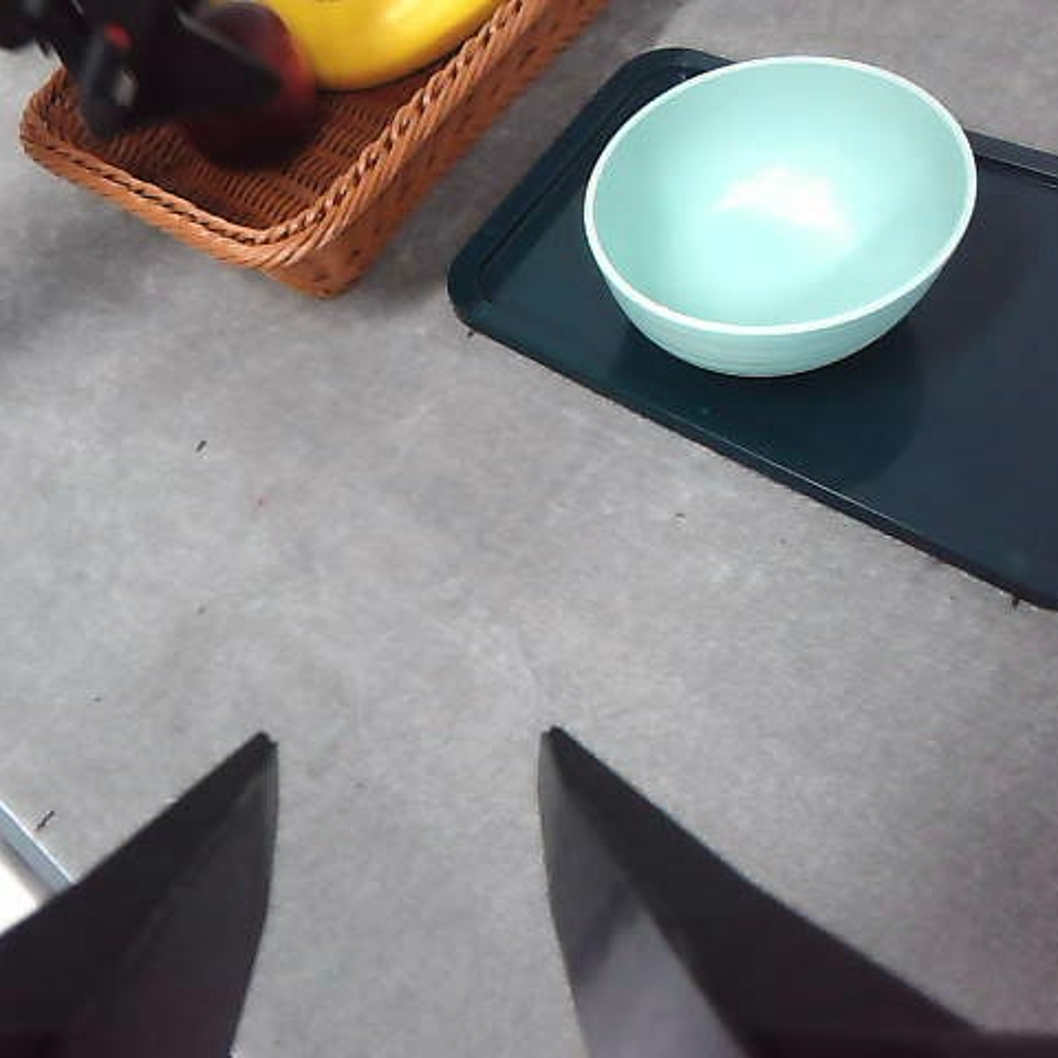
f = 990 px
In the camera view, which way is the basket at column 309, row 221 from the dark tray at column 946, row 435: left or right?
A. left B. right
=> A
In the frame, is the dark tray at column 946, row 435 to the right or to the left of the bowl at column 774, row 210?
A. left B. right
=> B
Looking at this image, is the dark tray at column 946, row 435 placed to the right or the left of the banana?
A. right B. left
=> A
